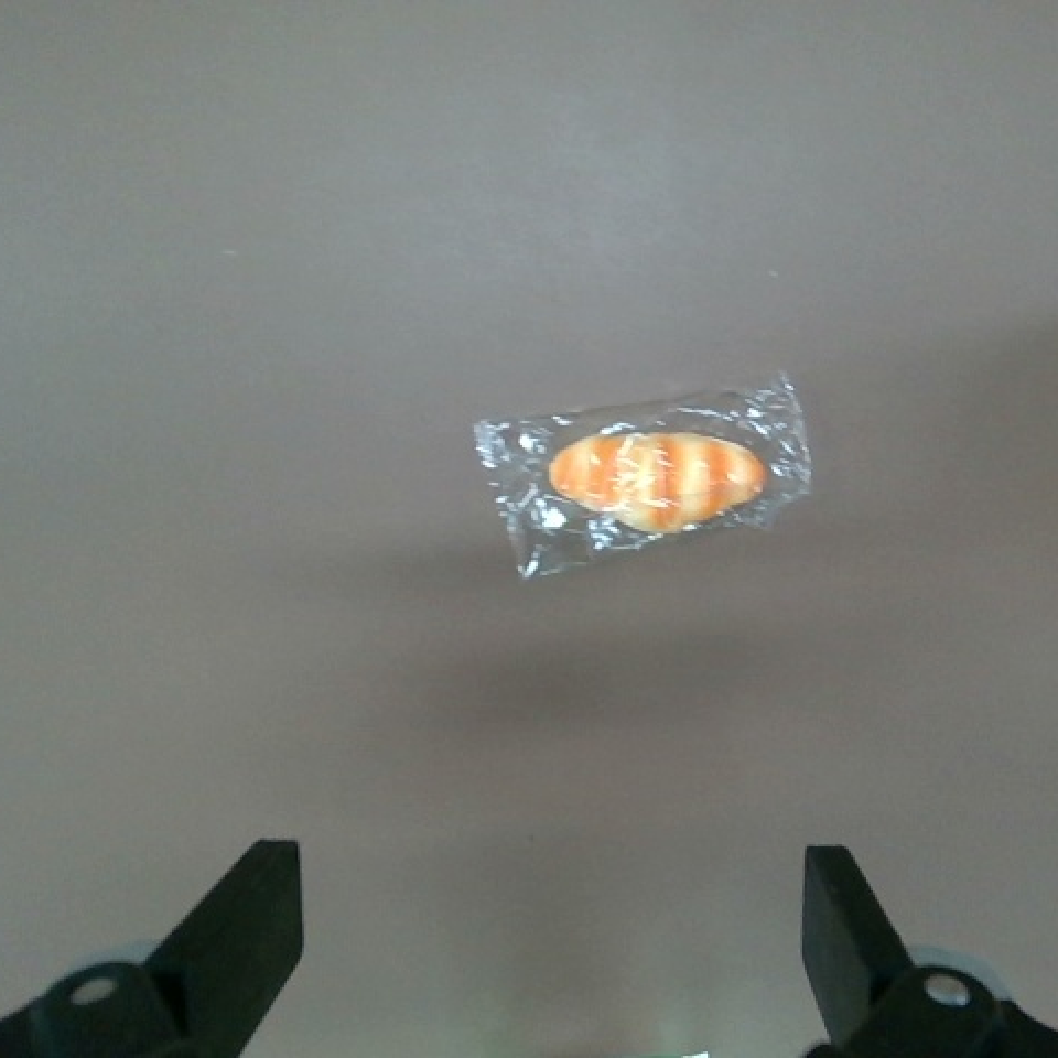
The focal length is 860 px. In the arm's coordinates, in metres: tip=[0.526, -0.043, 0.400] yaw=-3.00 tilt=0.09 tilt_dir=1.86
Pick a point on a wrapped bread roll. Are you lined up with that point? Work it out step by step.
Wrapped bread roll: pixel (646, 474)
Where the gripper would land: (577, 472)
Offset right in the picture ~ 0.041 m
Offset up in the picture ~ -0.001 m
Picture right, in the arm's axes = (cos(yaw), sin(yaw)) = (cos(-3.00), sin(-3.00)) = (-0.990, -0.141)
Picture up, in the arm's axes = (-sin(yaw), cos(yaw)) = (0.141, -0.990)
Move = offset right * picture right + offset up * picture up = 0.041 * (-0.990, -0.141) + (-0.001) * (0.141, -0.990) = (-0.041, -0.005) m
Goal = tip + move = (0.526, -0.043) + (-0.041, -0.005) = (0.485, -0.048) m
Distance to move = sqrt((-0.041)**2 + (-0.005)**2) = 0.041 m
Lined up (within 0.02 m)? 0.041 >= 0.02, so no
